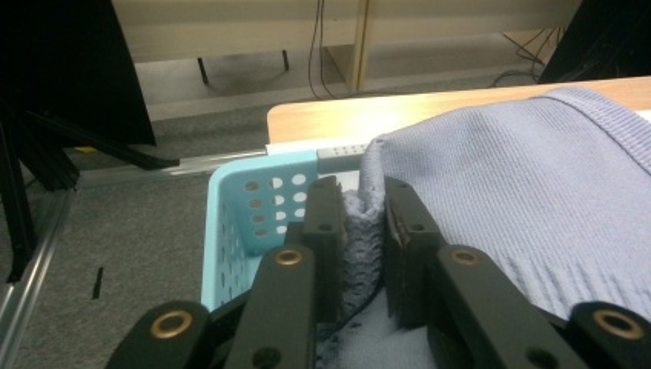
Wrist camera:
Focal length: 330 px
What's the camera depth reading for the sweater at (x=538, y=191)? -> 4.2 inches.
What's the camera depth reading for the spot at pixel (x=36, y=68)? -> 34.8 inches.
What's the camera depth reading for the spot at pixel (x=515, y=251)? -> 3.7 inches.
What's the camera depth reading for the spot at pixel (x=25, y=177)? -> 43.2 inches.
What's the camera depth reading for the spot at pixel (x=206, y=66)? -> 65.5 inches.
